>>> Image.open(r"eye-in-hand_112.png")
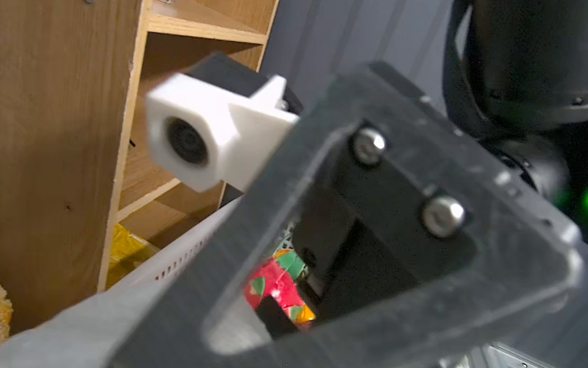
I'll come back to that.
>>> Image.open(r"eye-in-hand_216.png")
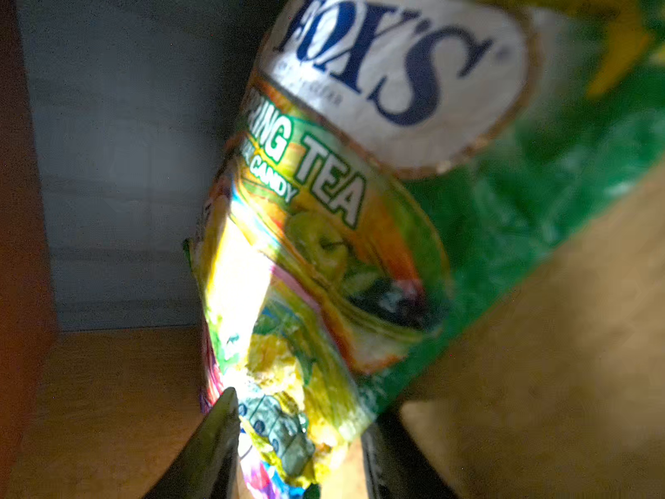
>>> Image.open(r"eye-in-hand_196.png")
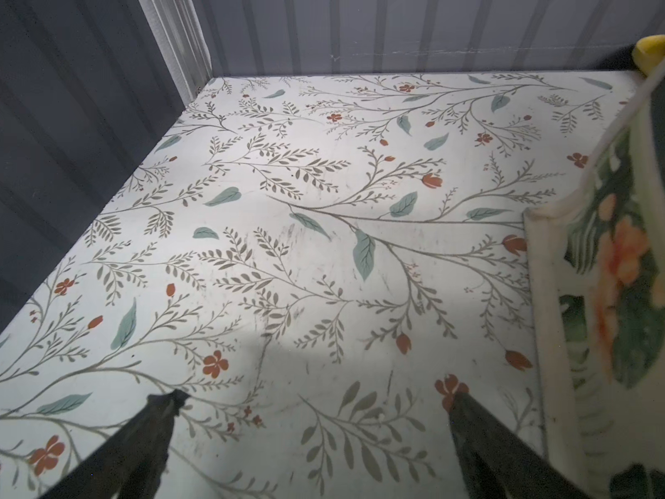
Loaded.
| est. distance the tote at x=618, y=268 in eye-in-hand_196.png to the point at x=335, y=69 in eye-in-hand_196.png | 38 centimetres. |
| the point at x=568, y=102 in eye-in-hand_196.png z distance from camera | 29 centimetres. |
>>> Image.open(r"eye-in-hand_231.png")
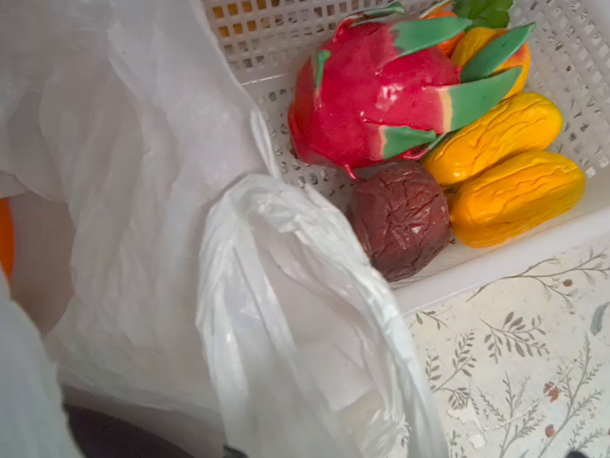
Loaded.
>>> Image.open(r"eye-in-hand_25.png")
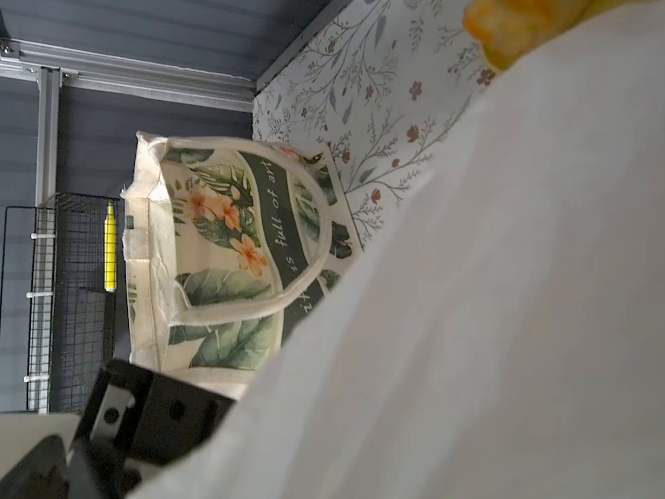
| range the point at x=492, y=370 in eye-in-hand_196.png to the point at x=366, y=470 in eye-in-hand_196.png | 8 centimetres. |
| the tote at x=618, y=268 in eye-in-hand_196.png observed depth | 13 centimetres. |
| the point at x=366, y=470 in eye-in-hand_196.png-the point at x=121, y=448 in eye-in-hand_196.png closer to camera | The point at x=121, y=448 in eye-in-hand_196.png. |
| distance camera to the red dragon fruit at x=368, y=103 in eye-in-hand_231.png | 27 centimetres. |
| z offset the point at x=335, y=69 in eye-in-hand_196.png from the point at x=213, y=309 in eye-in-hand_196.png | 22 centimetres. |
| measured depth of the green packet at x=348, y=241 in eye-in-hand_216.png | 7 centimetres. |
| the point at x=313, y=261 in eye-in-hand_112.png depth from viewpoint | 13 centimetres. |
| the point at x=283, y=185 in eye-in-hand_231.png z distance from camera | 13 centimetres. |
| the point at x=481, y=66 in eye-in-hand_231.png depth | 30 centimetres. |
